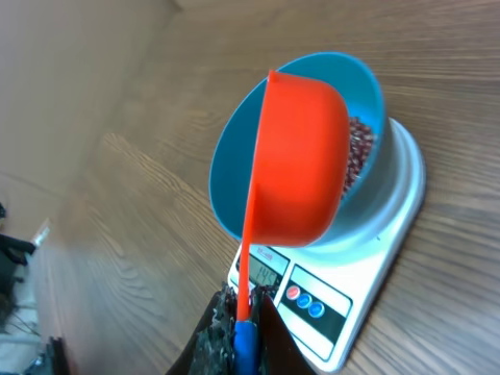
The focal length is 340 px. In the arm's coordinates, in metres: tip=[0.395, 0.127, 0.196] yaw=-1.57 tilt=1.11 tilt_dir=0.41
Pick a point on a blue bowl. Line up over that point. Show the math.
Blue bowl: pixel (335, 68)
Going straight down, the gripper lands at: (436, 356)
Offset right in the image ≈ -0.004 m
Offset up in the image ≈ 0.211 m
Image right, in the arm's axes = (cos(yaw), sin(yaw)) = (cos(-1.57), sin(-1.57)) = (0.001, -1.000)
Image up, in the arm's axes = (-sin(yaw), cos(yaw)) = (1.000, 0.001)
Move = offset right × image right + offset up × image up = -0.004 × (0.001, -1.000) + 0.211 × (1.000, 0.001) = (0.211, 0.004) m
Goal = tip + move = (0.395, 0.127) + (0.211, 0.004) = (0.606, 0.131) m
Distance to move = √(0.211² + 0.004²) = 0.211 m
Lined up before moving (within 0.02 m)? 0.211 ≥ 0.02, so no
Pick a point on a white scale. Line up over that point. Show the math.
White scale: pixel (327, 276)
Going straight down, the gripper lands at: (436, 356)
Offset right in the image ≈ -0.066 m
Offset up in the image ≈ 0.063 m
Image right, in the arm's axes = (cos(yaw), sin(yaw)) = (cos(-1.57), sin(-1.57)) = (0.001, -1.000)
Image up, in the arm's axes = (-sin(yaw), cos(yaw)) = (1.000, 0.001)
Move = offset right × image right + offset up × image up = -0.066 × (0.001, -1.000) + 0.063 × (1.000, 0.001) = (0.063, 0.066) m
Goal = tip + move = (0.395, 0.127) + (0.063, 0.066) = (0.458, 0.193) m
Distance to move = √(0.063² + 0.066²) = 0.091 m
Lined up before moving (within 0.02 m)? 0.091 ≥ 0.02, so no
